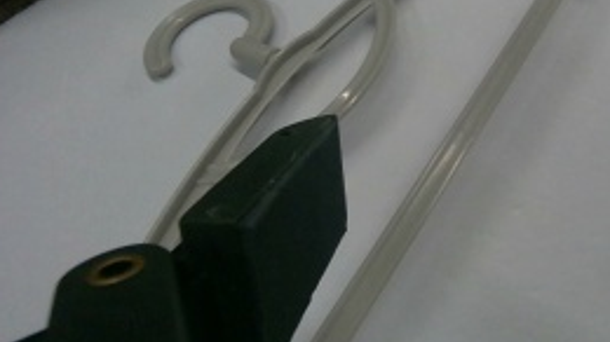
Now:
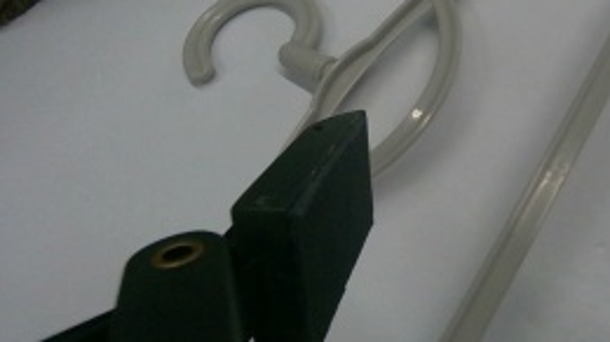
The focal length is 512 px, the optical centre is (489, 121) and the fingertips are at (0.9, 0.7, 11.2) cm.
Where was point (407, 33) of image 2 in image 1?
[350, 30]
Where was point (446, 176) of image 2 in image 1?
[373, 149]
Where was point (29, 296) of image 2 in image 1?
out of view
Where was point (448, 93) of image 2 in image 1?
[377, 77]
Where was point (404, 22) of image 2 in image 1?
[346, 17]
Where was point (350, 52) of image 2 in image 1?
[293, 43]
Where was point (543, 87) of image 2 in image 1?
[469, 71]
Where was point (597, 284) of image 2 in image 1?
[514, 242]
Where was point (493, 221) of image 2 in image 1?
[405, 189]
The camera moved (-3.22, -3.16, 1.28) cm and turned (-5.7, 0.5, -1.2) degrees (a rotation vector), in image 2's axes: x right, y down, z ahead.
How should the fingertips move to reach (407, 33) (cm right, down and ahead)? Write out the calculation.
Match in image 1: (350, 30)
Lens distortion: small
Without the rotation = (350, 30) rotated by (5.7, -0.5, 1.2) degrees = (344, -27)
Shift in x = 344 - 407 = -63 px
Pixels from centre = 344 - 489 = -145 px
Depth = (focal length × move right - pixels from centre × move ahead) / shift = (512 × (-3.22) - (-145) × 1.28) / (-63) = (-1648.64 - (-185.6)) / (-63) = -1463.04 / (-63) = 23.2 cm
Right of the camera = (x - centre x) × depth / focal length = (407 - 489) × 23.2 / 512 = -3.7 cm
Down from the camera = (y - centre y) × depth / focal length = (33 - 121) × 23.2 / 512 = -4.0 cm
From the fingertips = (right, down, depth) - fingertips = (-3.7, -4.0, 23.2) - (0.9, 0.7, 11.2) = (-4.6, -4.7, 12.0) cm
Between the fingers? no
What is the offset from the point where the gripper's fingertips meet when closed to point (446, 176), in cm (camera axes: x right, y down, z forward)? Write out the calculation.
Match in image 1: (373, 149)
Lens distortion: small
Without the rotation = (373, 149) rotated by (5.7, -0.5, 1.2) degrees = (368, 96)
Shift in y = 96 - 176 = -80 px
Pixels from centre = 96 - 121 = -25 px
Depth = (focal length × move down - pixels from centre × move ahead) / shift = (512 × (-3.16) - (-25) × 1.28) / (-80) = (-1617.92 - (-32)) / (-80) = -1585.92 / (-80) = 19.8 cm
Right of the camera = (x - centre x) × depth / focal length = (446 - 489) × 19.8 / 512 = -1.7 cm
Down from the camera = (y - centre y) × depth / focal length = (176 - 121) × 19.8 / 512 = 2.1 cm
From the fingertips = (right, down, depth) - fingertips = (-1.7, 2.1, 19.8) - (0.9, 0.7, 11.2) = (-2.6, 1.4, 8.6) cm
Between the fingers? no
